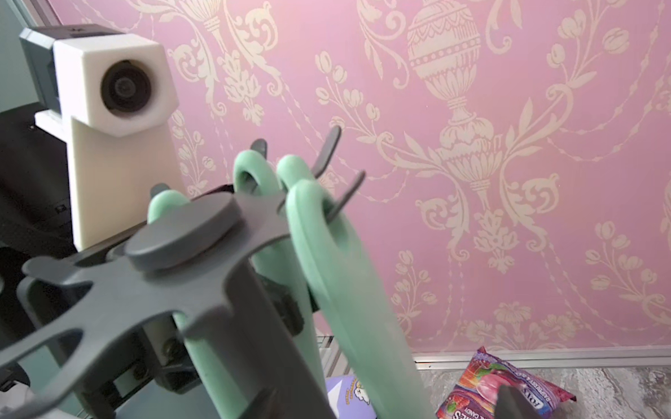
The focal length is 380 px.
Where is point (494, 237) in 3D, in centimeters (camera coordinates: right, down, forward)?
(21.4, 3.5, 48.4)

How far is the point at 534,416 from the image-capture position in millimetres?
76

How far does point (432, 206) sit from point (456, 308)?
0.550 feet

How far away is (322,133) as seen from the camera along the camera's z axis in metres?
0.513

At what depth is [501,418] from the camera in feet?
0.275

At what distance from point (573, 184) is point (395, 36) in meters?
0.261

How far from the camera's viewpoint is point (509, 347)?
0.559 metres

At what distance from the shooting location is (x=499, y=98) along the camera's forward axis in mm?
401

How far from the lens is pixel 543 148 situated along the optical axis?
40.6cm

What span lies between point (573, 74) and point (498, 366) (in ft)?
1.074

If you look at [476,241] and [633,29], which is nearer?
[633,29]

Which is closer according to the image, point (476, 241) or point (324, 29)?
point (324, 29)

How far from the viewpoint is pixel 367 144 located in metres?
0.494

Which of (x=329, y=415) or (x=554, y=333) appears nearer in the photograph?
(x=329, y=415)

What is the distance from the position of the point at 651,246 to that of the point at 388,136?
0.339m

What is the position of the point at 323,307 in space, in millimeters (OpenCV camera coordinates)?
(-2, 21, 89)

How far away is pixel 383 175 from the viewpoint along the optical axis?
19.93 inches
